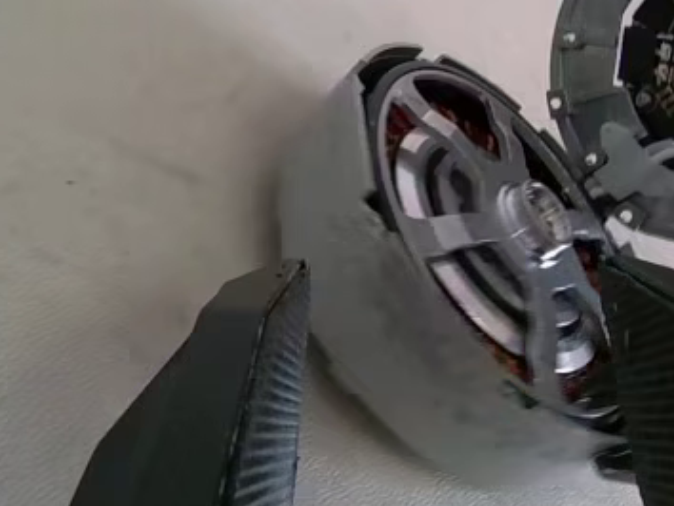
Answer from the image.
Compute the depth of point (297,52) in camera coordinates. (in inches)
7.3
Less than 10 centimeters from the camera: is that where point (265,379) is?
yep
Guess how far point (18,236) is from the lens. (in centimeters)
11.1
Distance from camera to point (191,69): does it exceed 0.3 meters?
nope
